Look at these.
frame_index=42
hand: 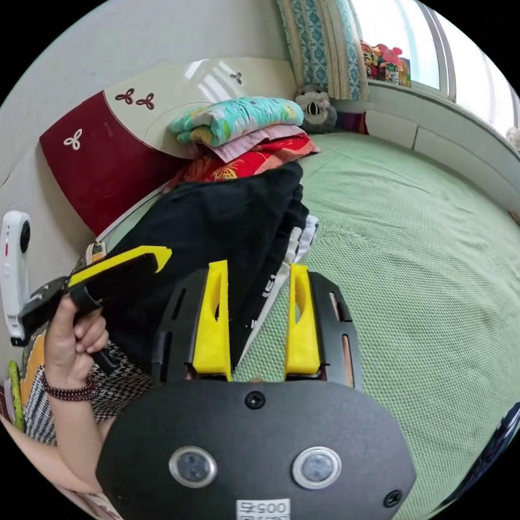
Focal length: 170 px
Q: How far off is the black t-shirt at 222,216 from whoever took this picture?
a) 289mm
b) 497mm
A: a)
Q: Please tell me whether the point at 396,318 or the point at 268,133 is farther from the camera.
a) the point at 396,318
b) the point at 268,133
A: b)
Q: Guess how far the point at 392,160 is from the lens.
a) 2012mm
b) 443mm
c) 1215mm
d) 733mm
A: d)
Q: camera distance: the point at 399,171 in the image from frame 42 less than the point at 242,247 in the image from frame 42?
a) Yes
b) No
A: b)
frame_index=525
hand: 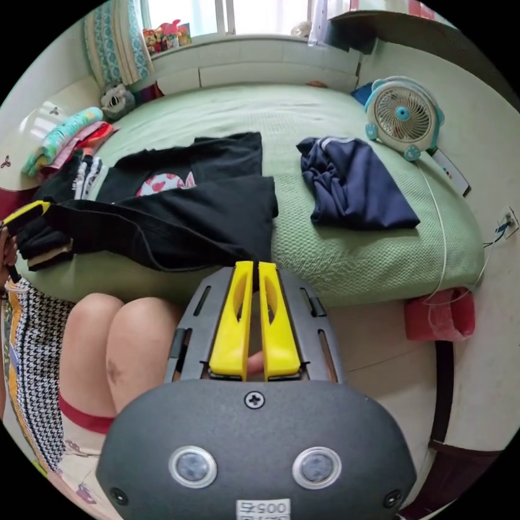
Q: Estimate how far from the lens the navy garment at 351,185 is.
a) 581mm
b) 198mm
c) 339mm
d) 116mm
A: c)
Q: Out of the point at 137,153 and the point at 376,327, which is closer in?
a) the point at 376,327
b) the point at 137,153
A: b)
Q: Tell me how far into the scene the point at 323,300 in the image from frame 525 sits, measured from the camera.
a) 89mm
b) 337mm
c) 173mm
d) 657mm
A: b)
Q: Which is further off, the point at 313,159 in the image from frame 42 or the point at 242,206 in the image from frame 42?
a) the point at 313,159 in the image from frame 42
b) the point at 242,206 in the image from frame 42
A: a)
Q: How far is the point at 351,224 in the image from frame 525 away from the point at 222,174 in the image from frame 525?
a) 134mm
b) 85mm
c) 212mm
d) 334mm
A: d)
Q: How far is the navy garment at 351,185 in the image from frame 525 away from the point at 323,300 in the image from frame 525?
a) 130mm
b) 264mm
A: b)
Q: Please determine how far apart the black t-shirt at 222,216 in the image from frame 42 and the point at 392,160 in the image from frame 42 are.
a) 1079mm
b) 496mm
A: a)
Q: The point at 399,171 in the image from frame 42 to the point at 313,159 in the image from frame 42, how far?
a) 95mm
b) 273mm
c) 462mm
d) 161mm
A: c)
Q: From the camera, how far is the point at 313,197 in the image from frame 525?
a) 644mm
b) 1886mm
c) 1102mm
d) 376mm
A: d)
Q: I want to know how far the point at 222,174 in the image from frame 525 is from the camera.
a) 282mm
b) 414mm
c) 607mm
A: b)
